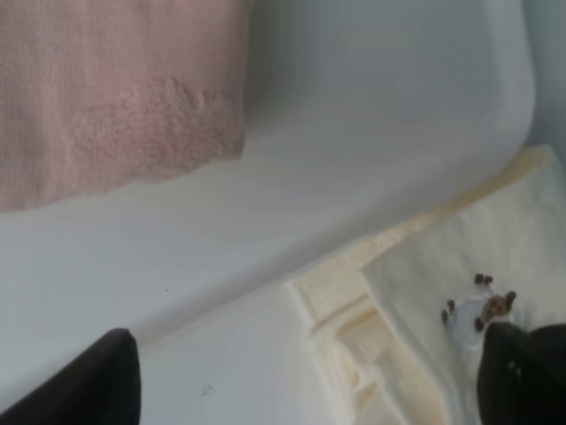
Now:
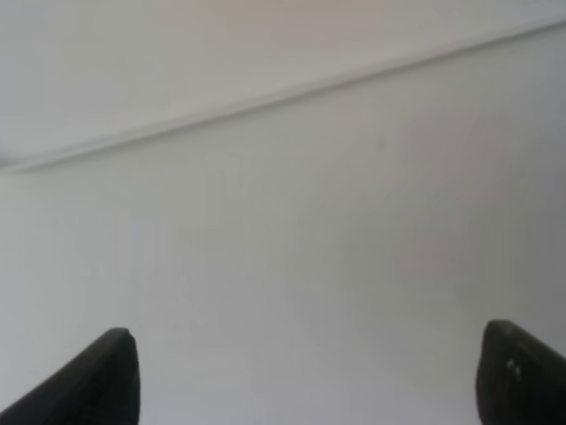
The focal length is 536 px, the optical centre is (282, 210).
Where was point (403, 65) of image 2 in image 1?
[227, 291]
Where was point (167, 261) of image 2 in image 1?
out of view
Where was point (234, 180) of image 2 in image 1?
out of view
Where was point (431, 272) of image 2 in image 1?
out of view
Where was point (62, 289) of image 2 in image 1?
out of view
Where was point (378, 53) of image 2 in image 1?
[191, 284]
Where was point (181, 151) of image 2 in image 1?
out of view
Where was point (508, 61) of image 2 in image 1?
[361, 254]
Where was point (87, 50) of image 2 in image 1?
out of view
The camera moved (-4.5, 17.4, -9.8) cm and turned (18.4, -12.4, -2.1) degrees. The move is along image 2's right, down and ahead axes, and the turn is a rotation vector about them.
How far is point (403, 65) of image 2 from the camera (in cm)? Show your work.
In image 1: (227, 291)
Lens distortion: small
Corrected for the turn = (227, 291) rotated by (-18.4, 12.4, 2.1) degrees = (338, 484)
Shift in y = 484 − 65 = 419 px
Pixels from centre = 484 − 210 = 274 px
Depth = (focal length × move down − pixels from centre × move ahead) / shift = (536 × 17.4 − 274 × (-9.8)) / 419 = (9326.4 − (-2685.2)) / 419 = 12011.6 / 419 = 28.7 cm
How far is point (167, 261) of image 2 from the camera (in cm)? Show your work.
In image 1: out of view, so can't triangulate
Depth ≈ 24.9 cm
